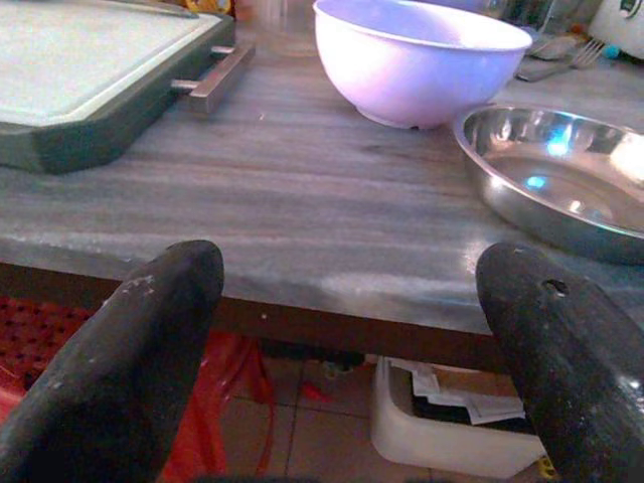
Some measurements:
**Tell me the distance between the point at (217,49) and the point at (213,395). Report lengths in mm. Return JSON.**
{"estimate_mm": 372}

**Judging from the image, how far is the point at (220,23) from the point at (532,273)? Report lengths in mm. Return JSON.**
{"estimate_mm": 383}

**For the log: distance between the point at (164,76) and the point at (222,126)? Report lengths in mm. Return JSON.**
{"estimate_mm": 48}

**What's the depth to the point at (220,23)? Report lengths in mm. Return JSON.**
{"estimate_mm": 372}

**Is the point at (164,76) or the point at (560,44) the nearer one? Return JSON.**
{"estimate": "point at (164,76)"}

